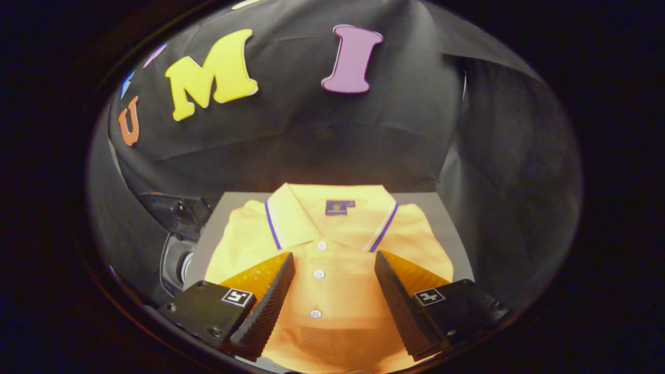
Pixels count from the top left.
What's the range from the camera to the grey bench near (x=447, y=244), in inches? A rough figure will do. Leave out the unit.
6
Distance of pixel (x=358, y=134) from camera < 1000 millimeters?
Yes.
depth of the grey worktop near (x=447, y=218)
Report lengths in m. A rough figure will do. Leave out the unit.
0.19
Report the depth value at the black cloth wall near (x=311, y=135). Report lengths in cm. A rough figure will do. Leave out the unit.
51
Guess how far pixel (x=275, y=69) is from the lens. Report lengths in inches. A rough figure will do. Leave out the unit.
12
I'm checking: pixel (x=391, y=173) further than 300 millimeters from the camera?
Yes.
